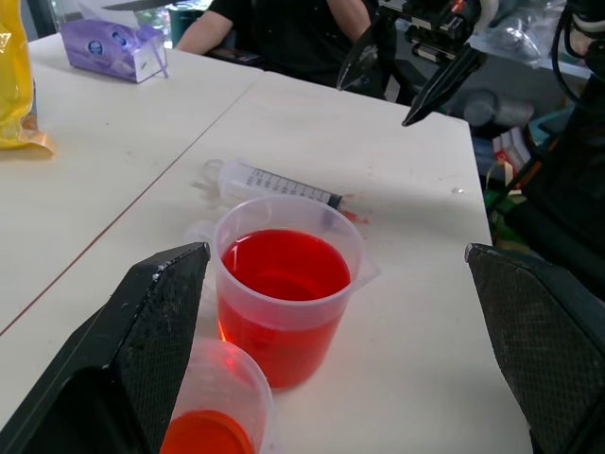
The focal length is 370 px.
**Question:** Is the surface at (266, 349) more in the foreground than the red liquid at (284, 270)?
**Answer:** Yes.

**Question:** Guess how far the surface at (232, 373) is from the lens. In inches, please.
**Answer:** Approx. 7.3 inches.

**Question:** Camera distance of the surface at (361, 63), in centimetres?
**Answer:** Approx. 37.9 centimetres.

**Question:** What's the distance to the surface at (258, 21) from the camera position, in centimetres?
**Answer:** Approx. 100.1 centimetres.

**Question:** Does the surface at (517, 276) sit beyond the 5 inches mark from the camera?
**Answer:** No.

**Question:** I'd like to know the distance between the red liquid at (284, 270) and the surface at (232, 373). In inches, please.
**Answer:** Approx. 3.5 inches.

